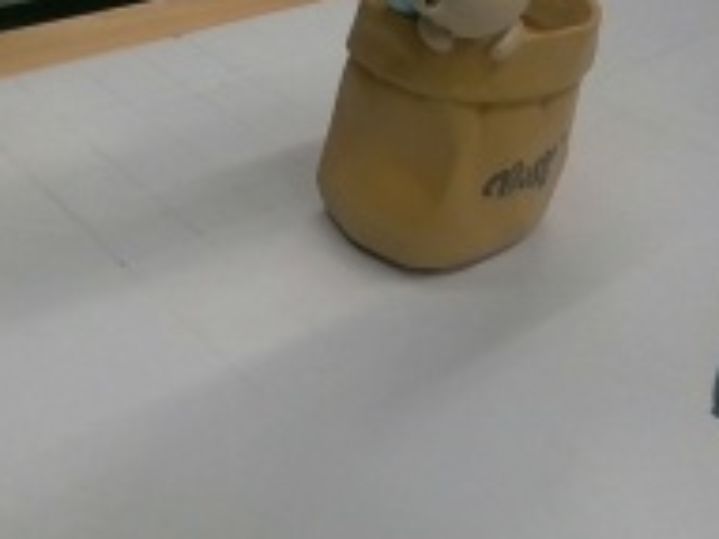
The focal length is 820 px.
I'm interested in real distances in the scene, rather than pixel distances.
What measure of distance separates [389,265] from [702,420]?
10.3 cm

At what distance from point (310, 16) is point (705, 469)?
0.325 meters

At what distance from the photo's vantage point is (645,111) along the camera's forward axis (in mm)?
392

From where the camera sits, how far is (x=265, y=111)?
357 mm

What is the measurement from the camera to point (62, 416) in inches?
8.05

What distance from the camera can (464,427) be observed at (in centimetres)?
21.9

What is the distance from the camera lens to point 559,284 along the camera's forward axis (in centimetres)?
27.6

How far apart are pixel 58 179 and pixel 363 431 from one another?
15.9 centimetres

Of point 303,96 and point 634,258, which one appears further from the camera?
point 303,96

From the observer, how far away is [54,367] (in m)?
0.218

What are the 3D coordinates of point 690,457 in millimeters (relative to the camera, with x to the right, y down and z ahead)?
(86, 49, 221)

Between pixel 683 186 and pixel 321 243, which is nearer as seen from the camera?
pixel 321 243

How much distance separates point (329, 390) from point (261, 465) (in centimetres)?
3.3

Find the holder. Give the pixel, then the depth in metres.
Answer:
[449, 133], 0.243 metres

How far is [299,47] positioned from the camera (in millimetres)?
417

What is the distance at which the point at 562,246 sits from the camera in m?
0.294

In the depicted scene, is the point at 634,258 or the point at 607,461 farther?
the point at 634,258

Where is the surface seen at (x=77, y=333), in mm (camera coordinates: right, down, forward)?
(-82, 19, 230)
